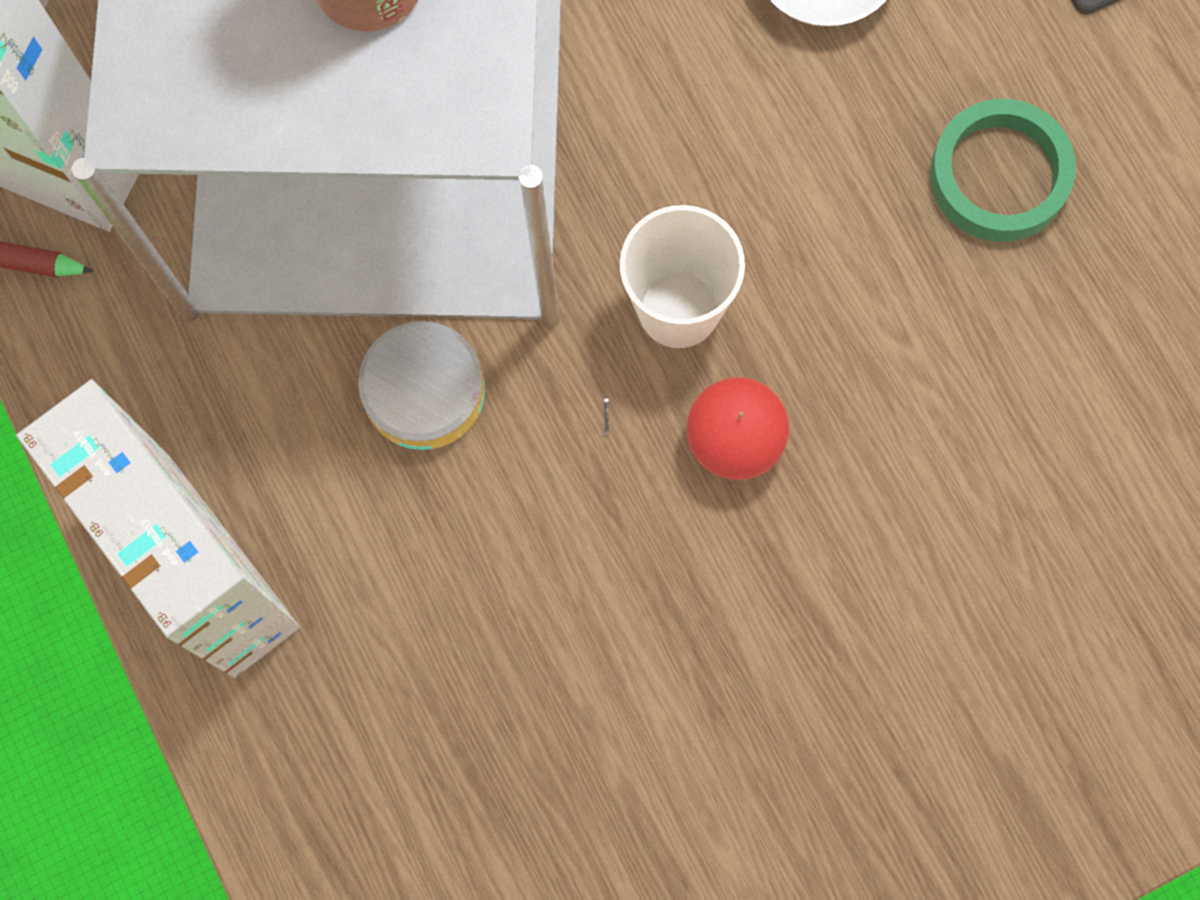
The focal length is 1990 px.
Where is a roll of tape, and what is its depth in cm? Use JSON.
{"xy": [1020, 122], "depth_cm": 141.9}
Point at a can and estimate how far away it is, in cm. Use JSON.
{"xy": [421, 385], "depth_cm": 136.1}
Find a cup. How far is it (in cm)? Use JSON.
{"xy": [681, 273], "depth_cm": 140.8}
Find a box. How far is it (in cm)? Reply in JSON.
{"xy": [157, 531], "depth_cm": 116.8}
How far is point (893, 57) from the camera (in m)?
1.448
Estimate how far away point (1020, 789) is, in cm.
132.6
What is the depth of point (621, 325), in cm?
140.5
